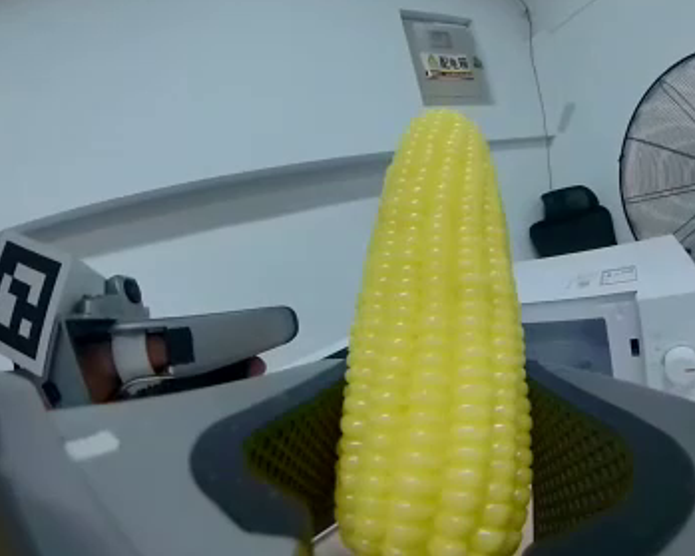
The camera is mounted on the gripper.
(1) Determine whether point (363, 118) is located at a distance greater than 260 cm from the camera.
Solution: nope
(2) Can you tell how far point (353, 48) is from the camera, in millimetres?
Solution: 1088 mm
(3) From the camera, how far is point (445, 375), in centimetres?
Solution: 7.9 cm
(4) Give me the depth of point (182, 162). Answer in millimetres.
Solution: 1030 mm
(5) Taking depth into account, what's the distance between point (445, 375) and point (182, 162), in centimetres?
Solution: 121.5 cm
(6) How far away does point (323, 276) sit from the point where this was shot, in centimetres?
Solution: 128.4 cm
